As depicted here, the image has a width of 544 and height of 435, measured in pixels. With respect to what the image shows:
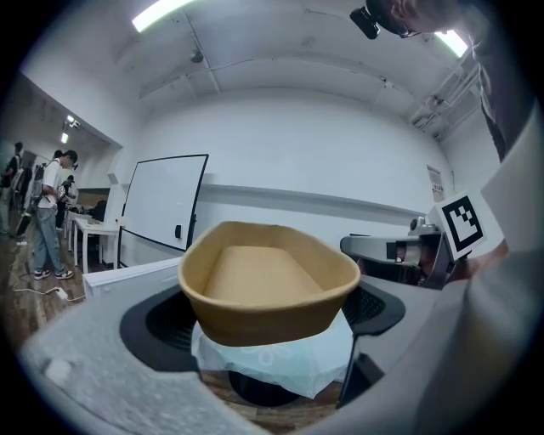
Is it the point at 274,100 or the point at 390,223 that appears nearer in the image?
the point at 390,223

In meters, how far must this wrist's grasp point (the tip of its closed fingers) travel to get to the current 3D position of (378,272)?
0.149

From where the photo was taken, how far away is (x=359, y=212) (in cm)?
125.8

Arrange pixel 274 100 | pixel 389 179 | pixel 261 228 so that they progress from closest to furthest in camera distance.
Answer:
pixel 261 228 < pixel 389 179 < pixel 274 100

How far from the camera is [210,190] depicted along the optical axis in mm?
1406

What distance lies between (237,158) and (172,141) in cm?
117.8

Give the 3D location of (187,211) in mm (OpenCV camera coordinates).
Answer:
(-753, -38, 1018)

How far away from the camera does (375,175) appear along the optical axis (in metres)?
1.163

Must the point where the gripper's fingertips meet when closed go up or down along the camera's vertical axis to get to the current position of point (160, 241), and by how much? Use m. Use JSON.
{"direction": "down", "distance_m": 0.195}

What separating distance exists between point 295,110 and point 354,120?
2.675 ft

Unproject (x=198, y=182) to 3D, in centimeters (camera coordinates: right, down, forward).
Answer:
(-67.4, -31.2, 105.9)

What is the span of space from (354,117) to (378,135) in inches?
15.84

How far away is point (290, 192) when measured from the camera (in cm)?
123.9

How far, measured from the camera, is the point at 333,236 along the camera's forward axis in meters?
1.244

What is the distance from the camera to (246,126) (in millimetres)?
1356

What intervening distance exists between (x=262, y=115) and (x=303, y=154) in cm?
78.6

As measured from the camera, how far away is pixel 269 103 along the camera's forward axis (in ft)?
4.620

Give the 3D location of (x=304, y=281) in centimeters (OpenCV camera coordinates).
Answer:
(2.9, 5.9, 10.6)

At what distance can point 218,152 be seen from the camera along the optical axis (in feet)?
4.319

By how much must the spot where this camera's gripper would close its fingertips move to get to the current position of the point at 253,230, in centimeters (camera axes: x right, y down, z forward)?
(-3.1, -3.5, 4.8)

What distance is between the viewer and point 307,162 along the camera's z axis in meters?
1.226

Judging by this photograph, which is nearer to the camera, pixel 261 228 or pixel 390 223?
pixel 261 228

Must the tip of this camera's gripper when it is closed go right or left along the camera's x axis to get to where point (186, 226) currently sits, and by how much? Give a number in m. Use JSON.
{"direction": "left", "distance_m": 0.755}

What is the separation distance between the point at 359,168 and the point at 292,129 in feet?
2.863

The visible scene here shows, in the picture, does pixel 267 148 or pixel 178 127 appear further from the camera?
pixel 178 127

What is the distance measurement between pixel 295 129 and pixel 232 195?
1055 millimetres

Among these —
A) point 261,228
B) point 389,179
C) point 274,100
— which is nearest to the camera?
point 261,228
